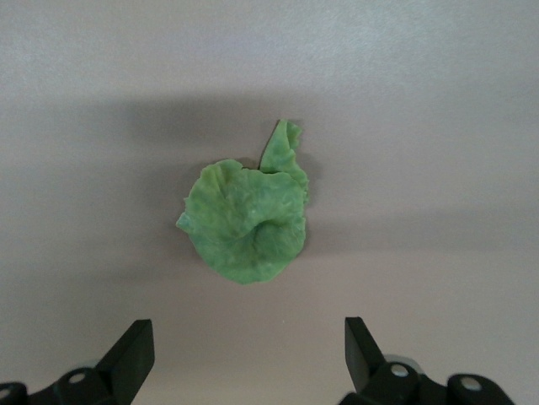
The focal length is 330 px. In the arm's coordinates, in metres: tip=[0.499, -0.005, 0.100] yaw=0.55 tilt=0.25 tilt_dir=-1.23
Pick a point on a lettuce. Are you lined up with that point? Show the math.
Lettuce: pixel (249, 213)
Spot straight below the gripper: (262, 235)
Gap right in the picture ≈ -0.009 m
Gap up in the picture ≈ 0.024 m
Picture right, in the arm's axes = (cos(yaw), sin(yaw)) = (cos(0.55), sin(0.55)) = (0.853, 0.523)
Picture up, in the arm's axes = (-sin(yaw), cos(yaw)) = (-0.523, 0.853)
Move = gap right × picture right + gap up × picture up = -0.009 × (0.853, 0.523) + 0.024 × (-0.523, 0.853) = (-0.020, 0.016) m
Goal = tip + move = (0.499, -0.005) + (-0.020, 0.016) = (0.479, 0.011) m
Distance to move = √((-0.020)² + 0.016²) = 0.026 m
Lined up (within 0.02 m)? 0.026 ≥ 0.02, so no
